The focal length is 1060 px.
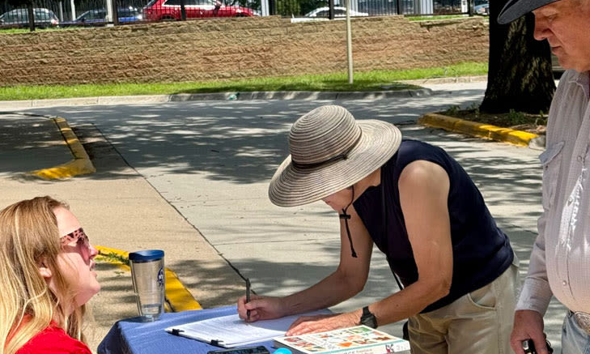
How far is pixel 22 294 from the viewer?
9.05 feet

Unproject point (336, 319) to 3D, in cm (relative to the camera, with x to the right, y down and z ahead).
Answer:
(14, 48, 355)

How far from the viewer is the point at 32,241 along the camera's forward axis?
111 inches

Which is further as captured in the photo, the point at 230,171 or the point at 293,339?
the point at 230,171

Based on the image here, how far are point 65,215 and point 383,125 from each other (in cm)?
124

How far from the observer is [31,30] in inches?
1250

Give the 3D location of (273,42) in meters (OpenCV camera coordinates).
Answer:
(-0.63, -4.01, 31.83)

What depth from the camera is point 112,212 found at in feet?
33.7

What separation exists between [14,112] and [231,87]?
6.11 metres

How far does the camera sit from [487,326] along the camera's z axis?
3.61 metres

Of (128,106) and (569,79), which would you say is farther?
(128,106)

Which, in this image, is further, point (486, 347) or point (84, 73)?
point (84, 73)

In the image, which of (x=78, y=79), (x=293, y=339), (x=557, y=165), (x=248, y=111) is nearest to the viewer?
(x=557, y=165)

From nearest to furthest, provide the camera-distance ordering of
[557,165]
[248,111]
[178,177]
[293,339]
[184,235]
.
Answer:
[557,165], [293,339], [184,235], [178,177], [248,111]

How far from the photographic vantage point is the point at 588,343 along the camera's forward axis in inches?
107

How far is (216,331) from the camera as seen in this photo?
12.0 feet

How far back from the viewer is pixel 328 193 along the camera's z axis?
11.1 ft

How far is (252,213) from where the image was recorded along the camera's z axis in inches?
402

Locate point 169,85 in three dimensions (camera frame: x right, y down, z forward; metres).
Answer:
(-3.54, -2.58, 30.10)

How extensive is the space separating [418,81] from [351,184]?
25209mm

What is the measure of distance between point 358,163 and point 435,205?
0.28 m

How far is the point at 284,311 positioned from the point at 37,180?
897 centimetres

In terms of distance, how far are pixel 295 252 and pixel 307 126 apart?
16.3ft
